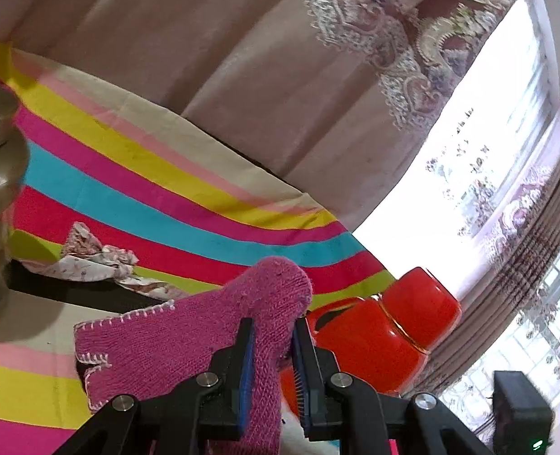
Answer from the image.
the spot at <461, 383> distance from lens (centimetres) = 148.1
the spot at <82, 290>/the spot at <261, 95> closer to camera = spot at <82, 290>
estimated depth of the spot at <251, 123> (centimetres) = 51.8
